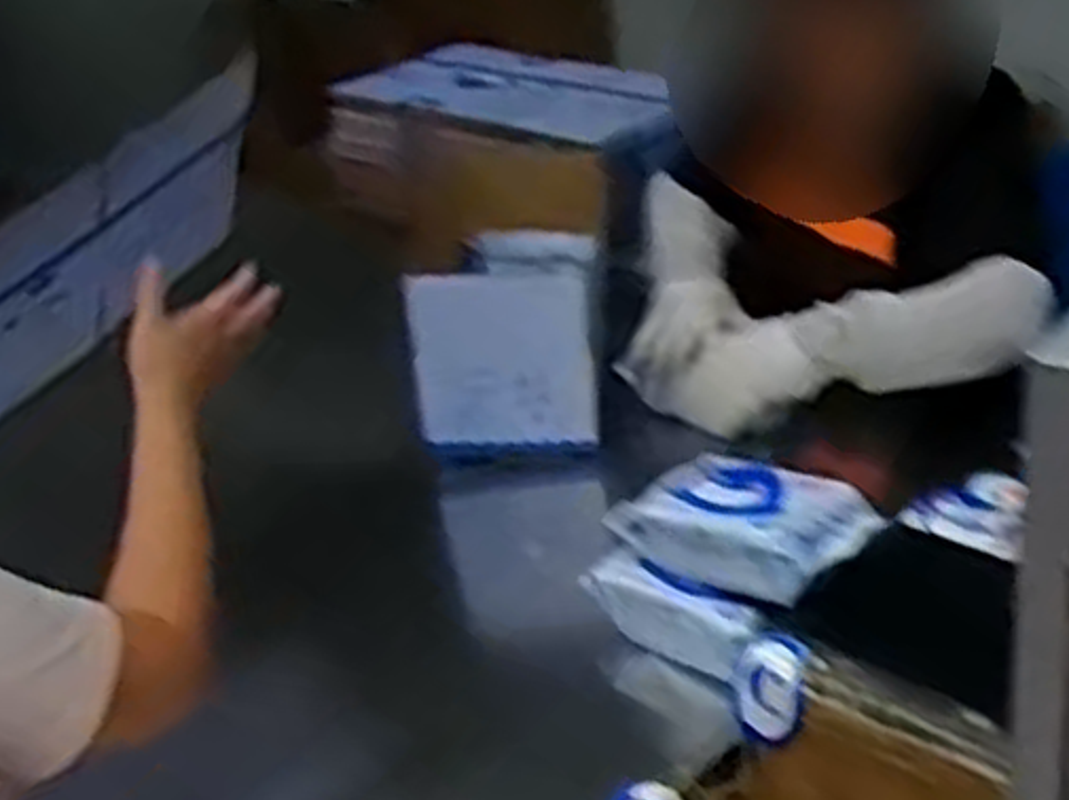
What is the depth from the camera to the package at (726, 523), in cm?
126.1
